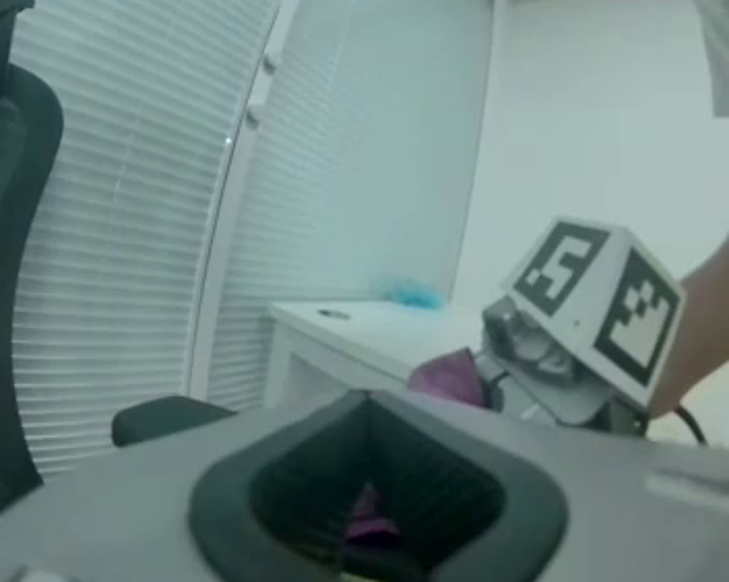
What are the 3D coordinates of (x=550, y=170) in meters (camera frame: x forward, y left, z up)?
(1.246, -0.863, 0.530)

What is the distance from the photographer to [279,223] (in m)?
0.59

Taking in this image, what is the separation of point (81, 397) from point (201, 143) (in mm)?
444

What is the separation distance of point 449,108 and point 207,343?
1.10 metres

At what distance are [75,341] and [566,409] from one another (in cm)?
55.2

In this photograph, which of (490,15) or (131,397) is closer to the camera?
(131,397)

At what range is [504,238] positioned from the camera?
1.35m

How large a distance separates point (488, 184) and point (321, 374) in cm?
122.3

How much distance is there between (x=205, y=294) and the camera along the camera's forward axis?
0.49m

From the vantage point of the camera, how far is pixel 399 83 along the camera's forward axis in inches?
30.30

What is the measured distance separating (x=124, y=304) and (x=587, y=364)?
0.54m

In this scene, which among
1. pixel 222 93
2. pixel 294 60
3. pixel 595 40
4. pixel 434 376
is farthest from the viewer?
pixel 595 40

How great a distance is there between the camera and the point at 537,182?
1.28 m

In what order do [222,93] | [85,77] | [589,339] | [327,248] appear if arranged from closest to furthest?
1. [589,339]
2. [85,77]
3. [222,93]
4. [327,248]

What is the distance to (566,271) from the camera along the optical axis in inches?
5.84

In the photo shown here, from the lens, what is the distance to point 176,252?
45.2 cm

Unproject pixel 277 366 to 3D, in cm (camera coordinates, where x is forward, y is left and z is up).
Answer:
(59.0, 16.5, -14.8)

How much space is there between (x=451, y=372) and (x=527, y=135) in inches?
60.40

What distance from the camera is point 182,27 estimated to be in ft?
1.10

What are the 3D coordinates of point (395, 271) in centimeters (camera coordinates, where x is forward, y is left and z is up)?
(98.0, -9.8, 6.1)

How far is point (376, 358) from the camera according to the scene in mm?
446

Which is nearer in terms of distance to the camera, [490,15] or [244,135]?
[244,135]

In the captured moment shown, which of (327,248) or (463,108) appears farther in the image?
(463,108)
